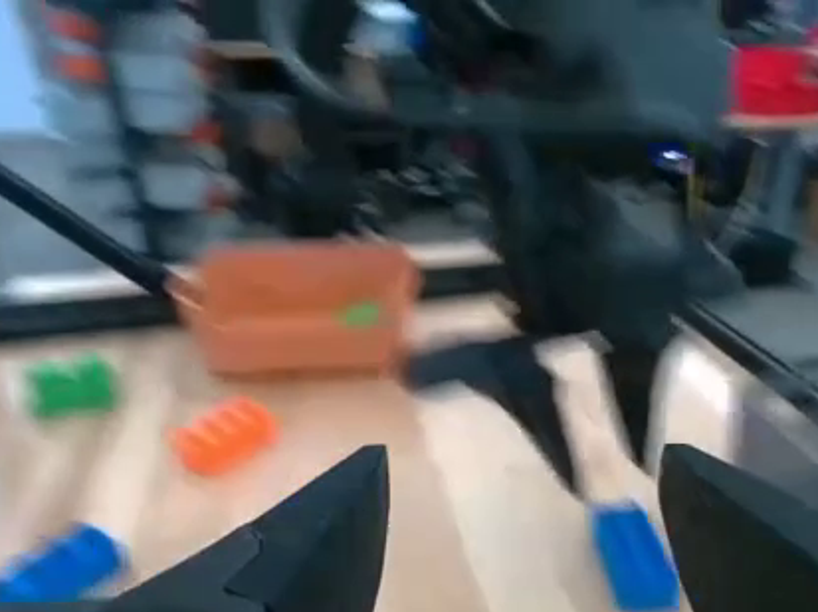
Suppose the orange block at (226, 436) was accidentally set down in the blue block at (640, 571)'s spot. To return it, should it go left or right in this view?
left
If motion from the blue block at (640, 571)'s position to the orange block at (226, 436)'s position continued one more equal step, would it end up to the left or right of the orange block at (226, 436)?
left
If objects were handed over in order from the top of the image to the bottom, which of the orange block at (226, 436) or the blue block at (640, 571) would be handed over last?
the blue block
